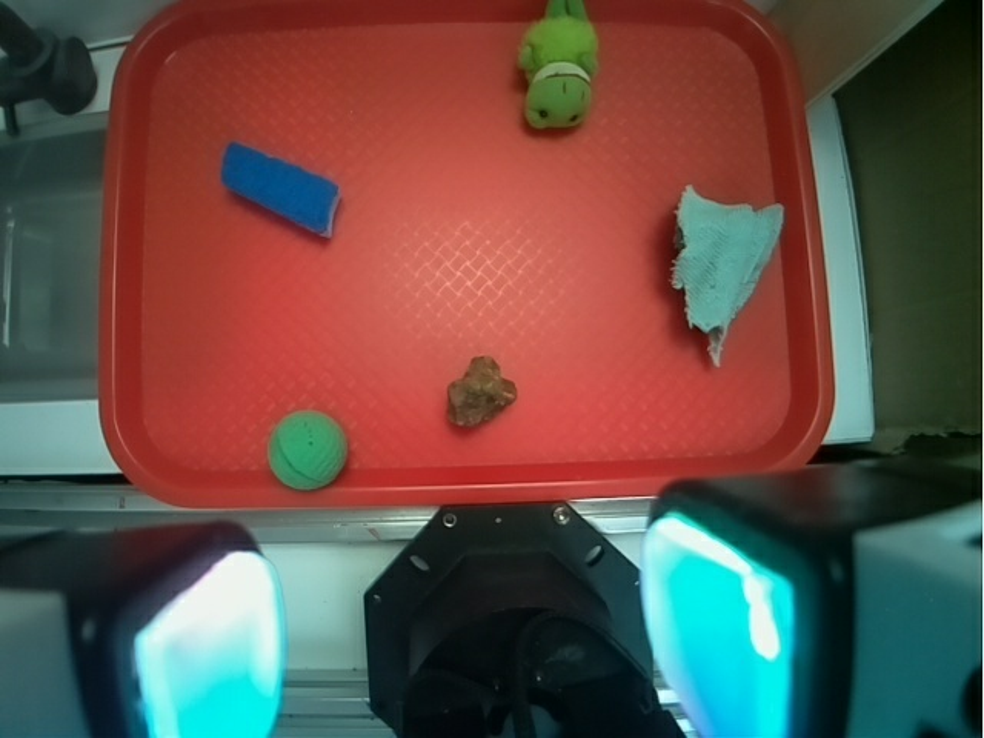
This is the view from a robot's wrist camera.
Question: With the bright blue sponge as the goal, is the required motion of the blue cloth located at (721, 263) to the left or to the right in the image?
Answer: left

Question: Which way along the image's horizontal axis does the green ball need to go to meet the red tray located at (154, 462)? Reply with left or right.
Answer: left

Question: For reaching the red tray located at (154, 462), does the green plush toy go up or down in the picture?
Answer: down

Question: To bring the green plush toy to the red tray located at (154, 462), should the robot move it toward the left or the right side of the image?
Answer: left

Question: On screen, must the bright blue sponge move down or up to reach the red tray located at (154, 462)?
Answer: down

